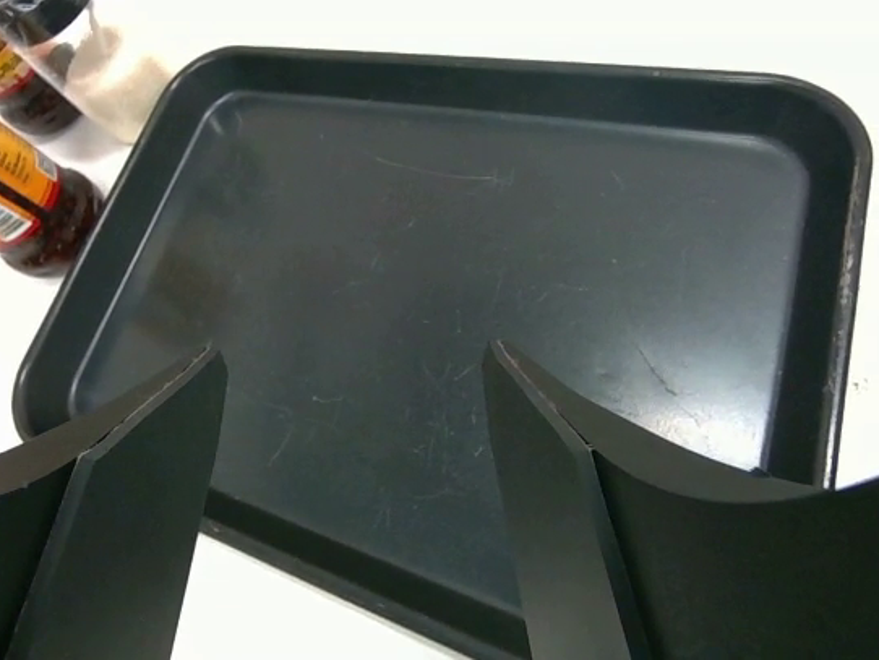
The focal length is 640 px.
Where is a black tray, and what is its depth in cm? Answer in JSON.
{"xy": [341, 218], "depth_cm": 32.3}
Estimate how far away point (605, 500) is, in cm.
7.3
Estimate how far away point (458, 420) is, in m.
0.262
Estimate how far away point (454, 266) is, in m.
0.291
